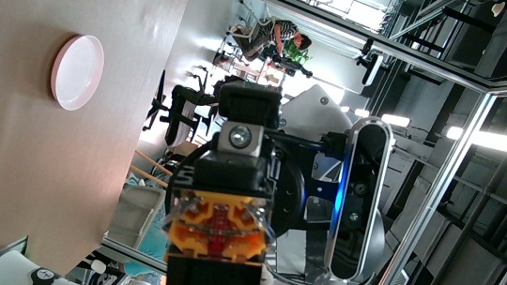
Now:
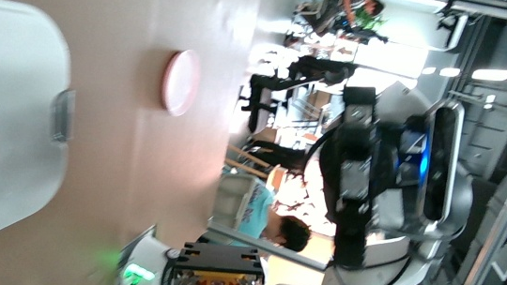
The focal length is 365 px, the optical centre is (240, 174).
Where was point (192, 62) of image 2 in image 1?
[94, 51]
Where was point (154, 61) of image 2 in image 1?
[41, 39]
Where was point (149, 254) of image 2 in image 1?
[11, 274]
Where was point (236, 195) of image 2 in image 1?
[141, 209]
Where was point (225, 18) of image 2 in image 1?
[144, 12]
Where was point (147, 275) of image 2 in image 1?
out of view
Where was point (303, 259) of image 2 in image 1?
hidden
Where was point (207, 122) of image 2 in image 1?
[111, 124]
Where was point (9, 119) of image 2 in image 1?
out of view
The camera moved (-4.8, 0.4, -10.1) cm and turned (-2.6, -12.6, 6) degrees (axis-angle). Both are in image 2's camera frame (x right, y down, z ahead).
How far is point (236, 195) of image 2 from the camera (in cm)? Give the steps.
Same point in image 1: (141, 209)
Lens distortion: small
With the camera's turn undone = (141, 209) rotated by (2.6, 12.6, -6) degrees = (227, 197)
Parallax in x = 227 - 236 = -9 px, too small to triangulate
Depth by eye ~ 200.1 cm
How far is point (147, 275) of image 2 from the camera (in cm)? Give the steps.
Same point in image 1: out of view, so can't triangulate
Depth by eye ~ 99.6 cm
